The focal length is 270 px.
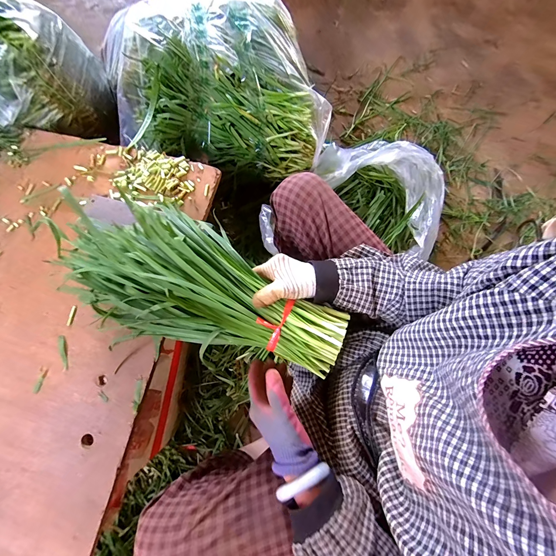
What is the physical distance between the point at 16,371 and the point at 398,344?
644 mm

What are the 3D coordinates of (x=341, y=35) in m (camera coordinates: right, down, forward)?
(0.265, -1.010, 1.108)

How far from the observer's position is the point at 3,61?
0.52 metres

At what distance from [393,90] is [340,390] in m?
1.15

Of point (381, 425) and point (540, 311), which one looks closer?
point (540, 311)

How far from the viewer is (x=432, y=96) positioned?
100.7 centimetres

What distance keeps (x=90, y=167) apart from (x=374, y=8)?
1365 mm

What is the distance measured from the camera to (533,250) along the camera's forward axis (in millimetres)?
222

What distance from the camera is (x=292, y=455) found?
33.6 centimetres

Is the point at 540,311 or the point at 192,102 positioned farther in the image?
the point at 192,102

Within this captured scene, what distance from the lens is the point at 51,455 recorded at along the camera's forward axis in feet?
1.48

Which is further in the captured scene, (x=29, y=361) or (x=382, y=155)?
(x=382, y=155)

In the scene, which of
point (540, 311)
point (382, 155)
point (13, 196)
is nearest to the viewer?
point (540, 311)

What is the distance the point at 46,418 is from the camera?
462mm

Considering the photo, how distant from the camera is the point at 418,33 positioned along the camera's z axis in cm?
113.7

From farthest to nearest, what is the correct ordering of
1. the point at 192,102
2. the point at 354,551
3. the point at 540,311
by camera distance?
the point at 192,102 > the point at 354,551 > the point at 540,311

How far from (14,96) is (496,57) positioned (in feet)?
5.17

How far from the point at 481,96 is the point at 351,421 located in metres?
1.27

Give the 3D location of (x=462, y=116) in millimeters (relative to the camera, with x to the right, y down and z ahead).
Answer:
(690, -602, 994)

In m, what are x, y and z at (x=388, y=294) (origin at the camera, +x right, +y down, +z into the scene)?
(0.155, 0.023, 0.375)

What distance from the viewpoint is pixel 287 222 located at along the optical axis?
1.560 feet

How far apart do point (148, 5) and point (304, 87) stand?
470mm

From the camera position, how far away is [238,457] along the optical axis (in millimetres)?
483
